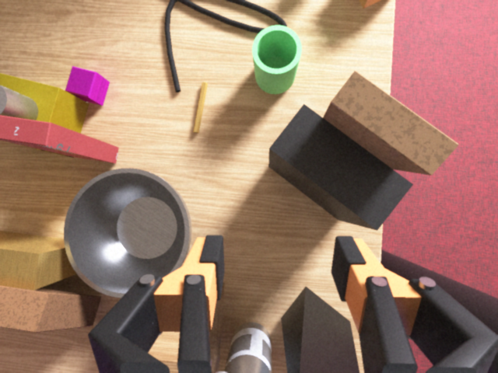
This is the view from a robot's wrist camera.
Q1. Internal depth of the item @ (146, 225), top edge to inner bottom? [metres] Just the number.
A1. 0.050

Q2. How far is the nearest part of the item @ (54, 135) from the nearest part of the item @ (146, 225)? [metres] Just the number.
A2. 0.020

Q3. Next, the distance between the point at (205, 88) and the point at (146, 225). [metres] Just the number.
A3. 0.167

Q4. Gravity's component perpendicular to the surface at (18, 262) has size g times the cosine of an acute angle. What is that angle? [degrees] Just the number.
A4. 0

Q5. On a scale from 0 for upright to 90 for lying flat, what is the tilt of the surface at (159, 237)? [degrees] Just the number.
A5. 90

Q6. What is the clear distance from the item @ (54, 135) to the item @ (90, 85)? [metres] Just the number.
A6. 0.045

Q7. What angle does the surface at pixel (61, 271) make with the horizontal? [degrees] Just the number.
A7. 90

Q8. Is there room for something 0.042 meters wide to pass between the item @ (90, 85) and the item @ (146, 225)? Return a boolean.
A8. True

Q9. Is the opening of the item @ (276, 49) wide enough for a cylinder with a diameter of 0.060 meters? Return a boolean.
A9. False

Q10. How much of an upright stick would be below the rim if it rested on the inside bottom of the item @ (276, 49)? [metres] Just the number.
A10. 0.050

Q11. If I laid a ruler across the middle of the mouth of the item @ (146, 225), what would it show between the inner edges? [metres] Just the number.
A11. 0.114

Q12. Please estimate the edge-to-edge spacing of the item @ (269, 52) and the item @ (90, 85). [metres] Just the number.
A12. 0.167

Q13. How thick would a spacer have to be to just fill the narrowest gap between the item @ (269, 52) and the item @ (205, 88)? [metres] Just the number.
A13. 0.054

